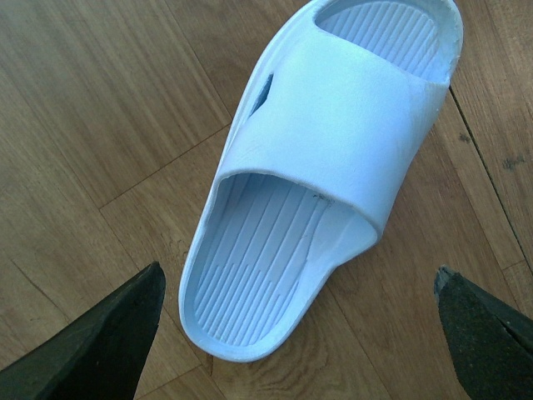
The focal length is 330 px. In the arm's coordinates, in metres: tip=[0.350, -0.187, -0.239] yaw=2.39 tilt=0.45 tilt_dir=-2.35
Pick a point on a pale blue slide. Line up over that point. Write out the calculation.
Pale blue slide: at (343, 97)
Going straight down, the gripper lands at: (275, 227)
Error right in the image ≈ 0.027 m
Error up in the image ≈ 0.066 m
Image right, in the arm's axes = (cos(yaw), sin(yaw)) = (cos(2.39), sin(2.39)) = (-0.731, 0.683)
Image up, in the arm's axes = (-sin(yaw), cos(yaw)) = (-0.683, -0.731)
Move = error right × image right + error up × image up = 0.027 × (-0.731, 0.683) + 0.066 × (-0.683, -0.731) = (-0.065, -0.030) m
New position = tip + move = (0.350, -0.187) + (-0.065, -0.030) = (0.285, -0.217) m
Length of the move = √((-0.065)² + (-0.030)²) = 0.072 m
Lined up before moving (within 0.02 m)? 0.072 ≥ 0.02, so no
